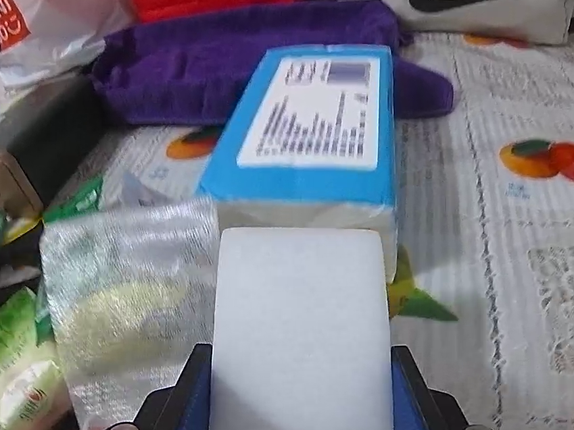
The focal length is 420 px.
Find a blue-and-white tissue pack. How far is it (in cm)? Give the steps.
Location: (305, 148)
Endpoints: (209, 162), (394, 162)
Span in pixels = 394 - 209 = 185 px
True span ~ 8.6 cm
Distance = focal length * true span / span in pixels = 420 * 8.6 / 185 = 19.5 cm
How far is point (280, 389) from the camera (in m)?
0.11
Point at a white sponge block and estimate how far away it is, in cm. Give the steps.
Location: (301, 416)
Endpoints: (212, 365), (389, 365)
Span in pixels = 389 - 212 = 177 px
True span ~ 4.8 cm
Distance = focal length * true span / span in pixels = 420 * 4.8 / 177 = 11.4 cm
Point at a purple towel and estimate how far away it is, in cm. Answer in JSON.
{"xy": [211, 47], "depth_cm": 44.0}
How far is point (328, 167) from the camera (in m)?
0.18
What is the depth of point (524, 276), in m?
0.19
